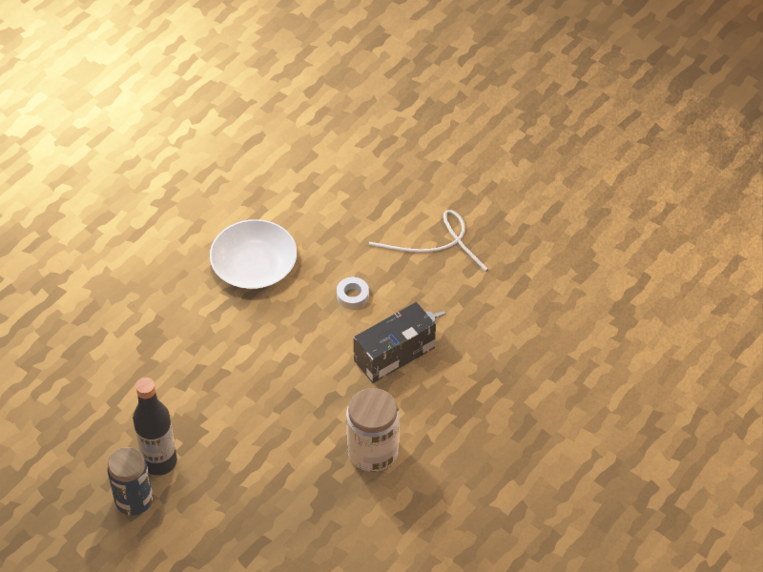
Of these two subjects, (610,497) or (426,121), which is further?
(426,121)

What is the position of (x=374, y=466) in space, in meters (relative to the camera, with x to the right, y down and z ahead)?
(-0.012, 0.304, 3.009)

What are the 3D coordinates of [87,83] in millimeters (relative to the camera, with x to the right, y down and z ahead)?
(-586, -404, 3564)

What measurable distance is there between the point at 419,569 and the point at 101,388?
65.5 cm

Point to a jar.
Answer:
(372, 430)

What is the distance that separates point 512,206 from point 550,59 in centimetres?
39.2

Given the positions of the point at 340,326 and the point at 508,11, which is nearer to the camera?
the point at 340,326

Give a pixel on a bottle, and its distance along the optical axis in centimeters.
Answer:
(154,430), 291.4 centimeters

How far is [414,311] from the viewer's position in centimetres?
313.7

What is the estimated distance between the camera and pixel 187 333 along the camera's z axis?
3201 mm

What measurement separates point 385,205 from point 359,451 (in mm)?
583

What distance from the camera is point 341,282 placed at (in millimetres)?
3244

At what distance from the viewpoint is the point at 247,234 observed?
331.7cm

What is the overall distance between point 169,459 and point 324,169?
71.4cm

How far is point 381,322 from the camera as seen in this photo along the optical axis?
3.122 meters

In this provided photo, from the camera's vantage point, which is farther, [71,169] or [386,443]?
[71,169]

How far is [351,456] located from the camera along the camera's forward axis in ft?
9.906

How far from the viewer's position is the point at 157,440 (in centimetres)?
293.9

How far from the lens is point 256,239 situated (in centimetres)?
331.8
